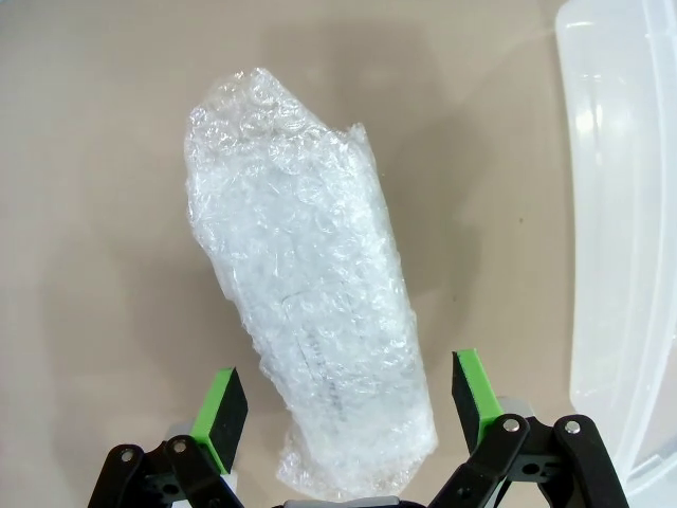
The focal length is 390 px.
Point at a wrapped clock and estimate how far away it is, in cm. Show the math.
Position in the image: (307, 307)
Endpoints: (235, 304), (400, 262)
Apparent size = √((400 − 235)² + (304 − 262)²) = 170 px
Real size ≈ 5.3 cm
Depth = focal length × real size / apparent size = 390 × 5.3 / 170 = 12.2 cm
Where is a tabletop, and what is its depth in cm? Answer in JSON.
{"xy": [106, 212], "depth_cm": 17.5}
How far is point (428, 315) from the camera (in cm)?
21.8
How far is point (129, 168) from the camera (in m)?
0.170
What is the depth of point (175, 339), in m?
0.203
